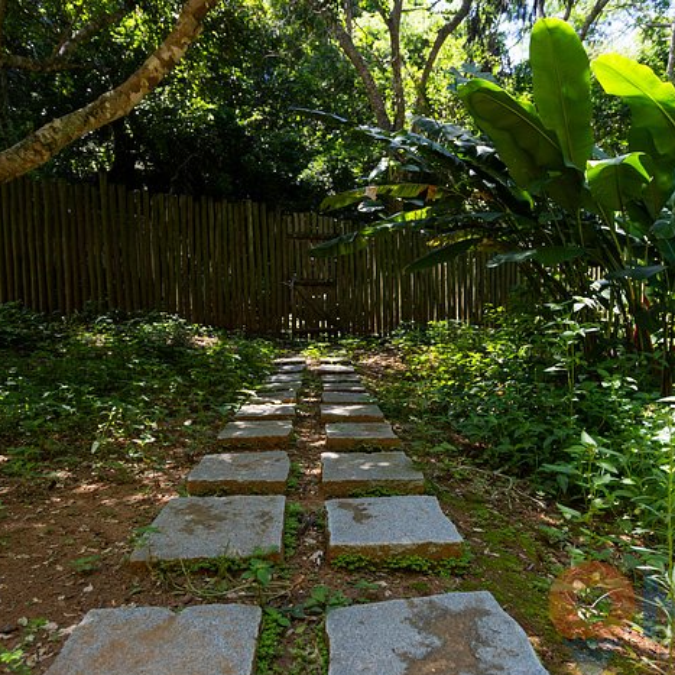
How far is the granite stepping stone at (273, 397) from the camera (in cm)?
431.1
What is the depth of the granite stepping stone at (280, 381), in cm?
508.2
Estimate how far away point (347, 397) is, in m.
4.266
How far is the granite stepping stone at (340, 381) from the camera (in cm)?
509.0
